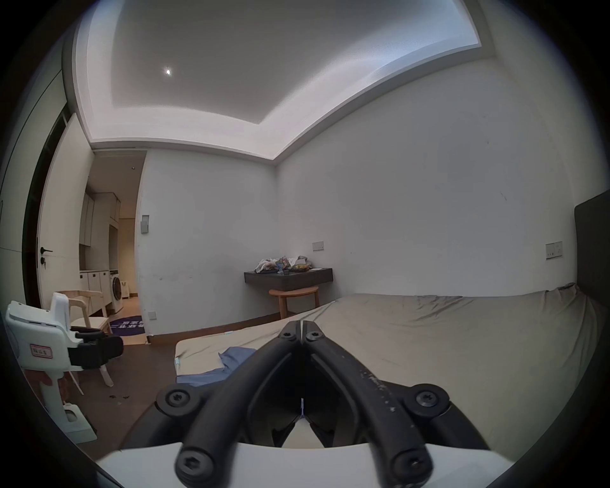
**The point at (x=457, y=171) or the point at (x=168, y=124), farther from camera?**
The point at (x=168, y=124).

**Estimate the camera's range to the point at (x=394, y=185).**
4.3ft.

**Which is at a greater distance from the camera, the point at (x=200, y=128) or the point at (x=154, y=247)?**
The point at (x=200, y=128).

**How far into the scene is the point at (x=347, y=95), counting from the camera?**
4.9ft.

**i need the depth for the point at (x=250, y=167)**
8.1ft.

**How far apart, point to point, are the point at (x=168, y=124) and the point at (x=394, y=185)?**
9.1ft.

